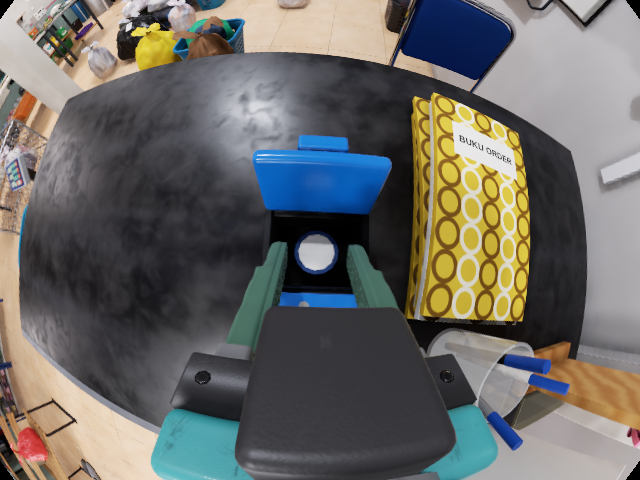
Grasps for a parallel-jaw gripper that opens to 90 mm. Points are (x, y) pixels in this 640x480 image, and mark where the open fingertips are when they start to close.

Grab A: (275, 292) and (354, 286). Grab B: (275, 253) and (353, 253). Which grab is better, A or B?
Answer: B

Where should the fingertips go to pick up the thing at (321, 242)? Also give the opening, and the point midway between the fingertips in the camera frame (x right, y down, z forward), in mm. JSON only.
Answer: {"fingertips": [[285, 244], [344, 265]], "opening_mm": 53, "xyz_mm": [-4, 13, 198]}

